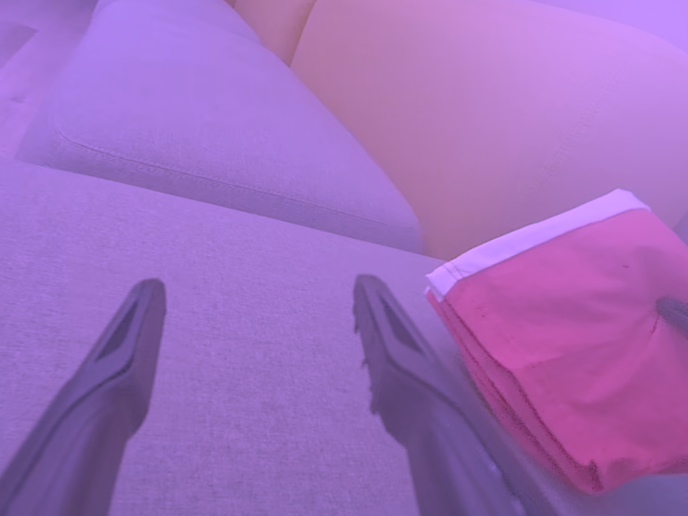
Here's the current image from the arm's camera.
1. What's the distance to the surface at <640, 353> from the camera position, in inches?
11.8 in
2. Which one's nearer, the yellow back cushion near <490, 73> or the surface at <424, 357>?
the surface at <424, 357>
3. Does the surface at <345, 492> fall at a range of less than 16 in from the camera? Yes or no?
yes
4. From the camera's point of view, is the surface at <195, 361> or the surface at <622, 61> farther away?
the surface at <622, 61>
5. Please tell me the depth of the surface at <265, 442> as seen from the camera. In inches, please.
8.7 in
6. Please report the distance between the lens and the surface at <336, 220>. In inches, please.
25.3 in
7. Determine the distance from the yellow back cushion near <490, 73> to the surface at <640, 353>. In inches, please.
22.8 in
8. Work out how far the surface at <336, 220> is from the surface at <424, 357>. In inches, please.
22.1 in
